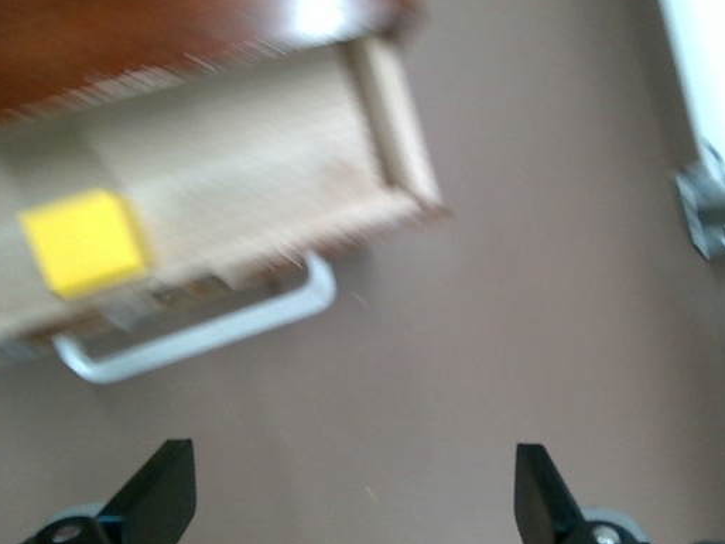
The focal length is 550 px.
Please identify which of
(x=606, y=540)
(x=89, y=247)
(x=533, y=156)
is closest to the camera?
(x=606, y=540)

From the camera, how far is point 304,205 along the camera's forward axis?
38.2cm

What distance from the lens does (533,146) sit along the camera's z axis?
1.790 ft

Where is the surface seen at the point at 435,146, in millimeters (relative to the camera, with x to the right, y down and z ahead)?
(72, -123, 528)

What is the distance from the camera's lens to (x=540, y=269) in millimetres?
554

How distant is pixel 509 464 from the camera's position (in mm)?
559

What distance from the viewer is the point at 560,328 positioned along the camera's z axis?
561 mm

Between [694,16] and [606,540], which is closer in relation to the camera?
[606,540]

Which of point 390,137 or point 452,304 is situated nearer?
point 390,137

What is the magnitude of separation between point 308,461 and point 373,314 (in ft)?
0.50

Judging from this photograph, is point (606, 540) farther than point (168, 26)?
No

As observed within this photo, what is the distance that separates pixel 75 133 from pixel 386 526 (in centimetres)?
43.6

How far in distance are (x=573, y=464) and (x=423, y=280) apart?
0.26 metres

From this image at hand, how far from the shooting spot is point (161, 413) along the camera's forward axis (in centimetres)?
49.9

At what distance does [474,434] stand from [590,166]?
0.995ft

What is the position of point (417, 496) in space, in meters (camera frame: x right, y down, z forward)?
(0.055, 0.222, 0.544)

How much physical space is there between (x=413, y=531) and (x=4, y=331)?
40.3cm

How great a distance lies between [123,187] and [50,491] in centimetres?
29.5

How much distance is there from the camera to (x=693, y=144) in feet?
1.88

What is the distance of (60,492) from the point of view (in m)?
0.49

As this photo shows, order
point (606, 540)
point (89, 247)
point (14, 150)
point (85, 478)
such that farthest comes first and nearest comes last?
1. point (85, 478)
2. point (14, 150)
3. point (89, 247)
4. point (606, 540)

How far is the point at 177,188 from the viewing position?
14.50 inches

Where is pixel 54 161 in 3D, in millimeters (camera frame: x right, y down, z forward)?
(-195, -70, 355)
